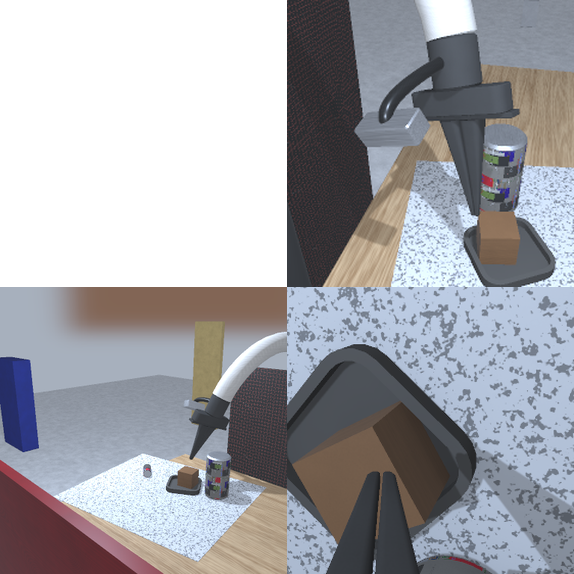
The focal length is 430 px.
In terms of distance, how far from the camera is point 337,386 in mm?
228

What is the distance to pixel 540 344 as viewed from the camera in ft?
0.644

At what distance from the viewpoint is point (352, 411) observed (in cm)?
23.0

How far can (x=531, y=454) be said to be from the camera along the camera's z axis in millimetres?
215
